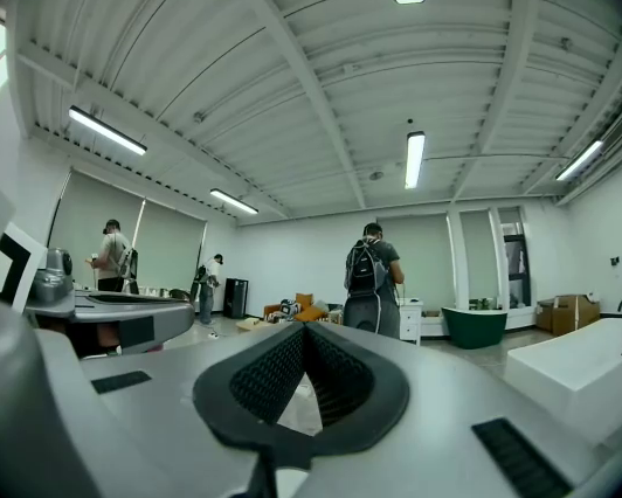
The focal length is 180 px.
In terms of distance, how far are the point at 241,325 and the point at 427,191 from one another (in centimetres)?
404.7

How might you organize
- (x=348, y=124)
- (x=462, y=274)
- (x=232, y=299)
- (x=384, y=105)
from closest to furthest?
(x=384, y=105), (x=348, y=124), (x=462, y=274), (x=232, y=299)

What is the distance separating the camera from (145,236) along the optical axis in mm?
2951

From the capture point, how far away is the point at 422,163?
2.295m

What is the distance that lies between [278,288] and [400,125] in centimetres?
399.8

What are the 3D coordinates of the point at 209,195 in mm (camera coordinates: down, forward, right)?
(-1221, 3657, -2365)

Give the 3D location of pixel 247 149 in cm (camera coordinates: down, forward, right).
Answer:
(-141.7, 219.7, -90.9)

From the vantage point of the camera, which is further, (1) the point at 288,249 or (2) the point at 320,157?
(1) the point at 288,249

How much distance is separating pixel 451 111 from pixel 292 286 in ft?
13.818

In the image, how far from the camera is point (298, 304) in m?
3.638

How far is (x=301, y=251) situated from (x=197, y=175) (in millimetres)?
2791

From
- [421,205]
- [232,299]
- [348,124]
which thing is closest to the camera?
[348,124]

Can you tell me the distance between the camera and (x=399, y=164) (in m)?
2.086

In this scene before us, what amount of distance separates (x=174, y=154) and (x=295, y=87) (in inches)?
87.55

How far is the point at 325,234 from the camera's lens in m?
4.098

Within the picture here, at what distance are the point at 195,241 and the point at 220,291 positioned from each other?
1489mm

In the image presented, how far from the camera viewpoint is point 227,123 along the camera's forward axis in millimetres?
1700

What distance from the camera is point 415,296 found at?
326.3 centimetres

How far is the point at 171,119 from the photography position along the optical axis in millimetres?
1488

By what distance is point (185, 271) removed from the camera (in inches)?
147.81

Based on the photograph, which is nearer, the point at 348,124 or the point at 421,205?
the point at 348,124

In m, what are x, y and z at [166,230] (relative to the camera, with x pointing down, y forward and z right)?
(-0.373, 3.372, -3.333)

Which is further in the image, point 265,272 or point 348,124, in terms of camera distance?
point 265,272
